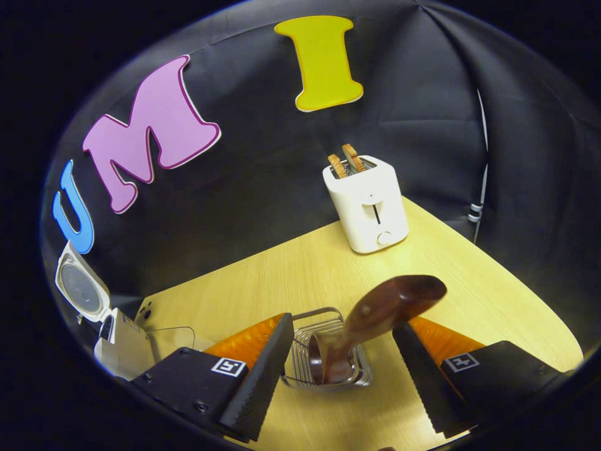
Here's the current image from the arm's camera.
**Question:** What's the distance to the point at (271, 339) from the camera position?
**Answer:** about 105mm

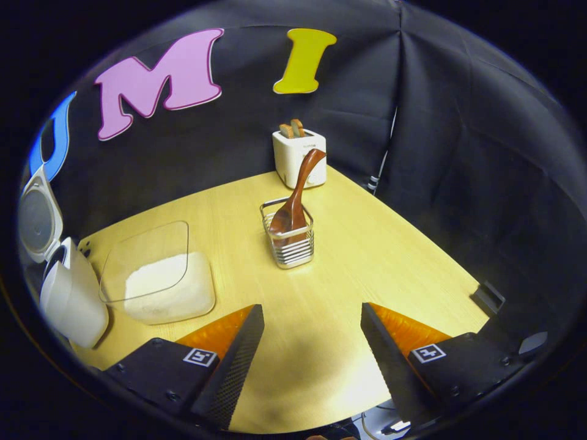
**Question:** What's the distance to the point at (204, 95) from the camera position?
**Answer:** about 368mm

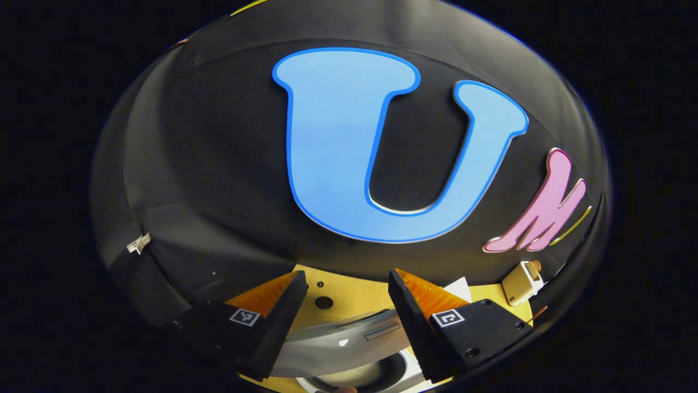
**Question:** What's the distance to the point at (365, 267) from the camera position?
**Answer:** about 444mm

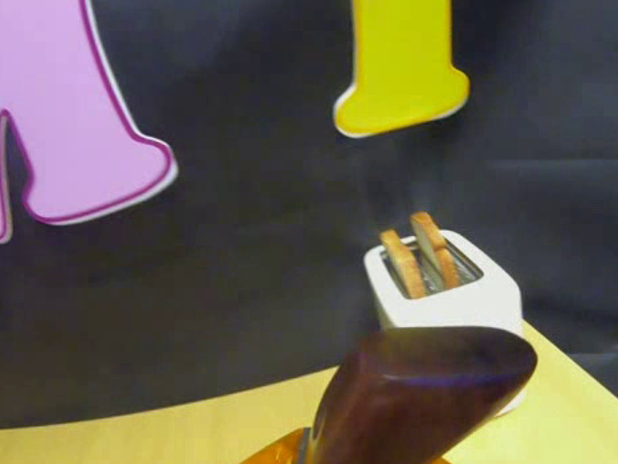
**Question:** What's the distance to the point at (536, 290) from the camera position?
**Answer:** about 527mm

